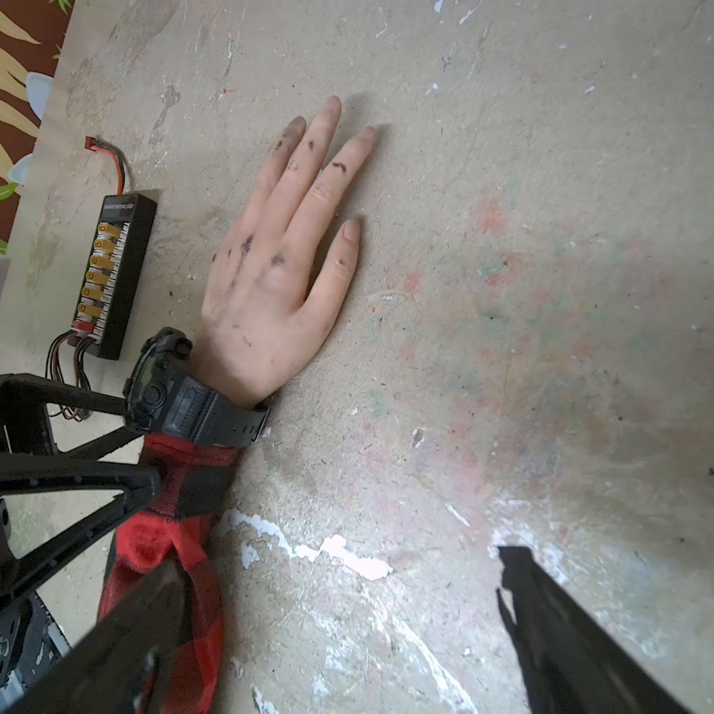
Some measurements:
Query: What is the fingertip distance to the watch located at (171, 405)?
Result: 13.9 cm
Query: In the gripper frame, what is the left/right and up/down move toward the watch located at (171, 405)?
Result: left: 8.6 cm, then down: 2.3 cm
